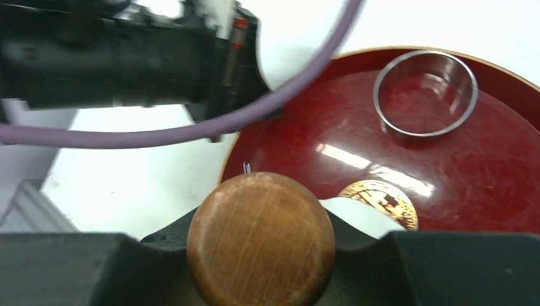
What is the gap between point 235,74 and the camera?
21.5 cm

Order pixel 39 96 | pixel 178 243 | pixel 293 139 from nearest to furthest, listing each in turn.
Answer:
pixel 178 243
pixel 39 96
pixel 293 139

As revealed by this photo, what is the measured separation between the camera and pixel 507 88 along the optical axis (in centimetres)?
20.4

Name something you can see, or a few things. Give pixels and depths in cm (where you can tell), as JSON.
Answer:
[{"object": "brown wooden rolling pin", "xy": [260, 229], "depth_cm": 6.9}, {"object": "purple cable", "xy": [191, 127]}, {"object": "shiny metal ring cutter", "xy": [425, 95]}]

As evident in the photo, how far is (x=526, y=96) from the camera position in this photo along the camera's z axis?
7.77 inches

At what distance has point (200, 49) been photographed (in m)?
0.19

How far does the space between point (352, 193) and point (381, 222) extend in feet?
0.11

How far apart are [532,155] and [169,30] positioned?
0.27m

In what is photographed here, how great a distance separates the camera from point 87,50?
0.503 ft

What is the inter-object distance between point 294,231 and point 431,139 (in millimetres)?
198

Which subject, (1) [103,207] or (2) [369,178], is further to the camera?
(1) [103,207]

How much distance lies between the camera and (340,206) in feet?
0.83

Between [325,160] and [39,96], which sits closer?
[39,96]

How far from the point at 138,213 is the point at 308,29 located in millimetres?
301

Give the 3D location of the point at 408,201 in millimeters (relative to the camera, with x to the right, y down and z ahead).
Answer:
(119, 41, 233)

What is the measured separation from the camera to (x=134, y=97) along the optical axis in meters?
0.18

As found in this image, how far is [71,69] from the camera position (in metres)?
0.15

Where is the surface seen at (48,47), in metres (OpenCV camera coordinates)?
(-0.115, -0.055, 0.143)
